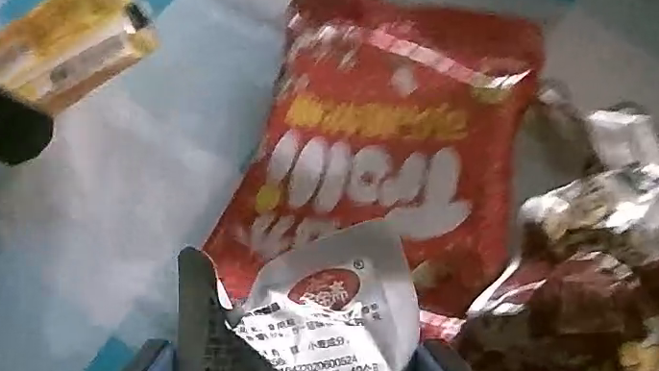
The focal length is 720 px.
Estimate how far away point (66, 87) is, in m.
0.20
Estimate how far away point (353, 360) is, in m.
0.13
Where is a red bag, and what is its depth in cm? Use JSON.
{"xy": [396, 113], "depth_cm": 18.9}
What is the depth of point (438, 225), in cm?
17.9
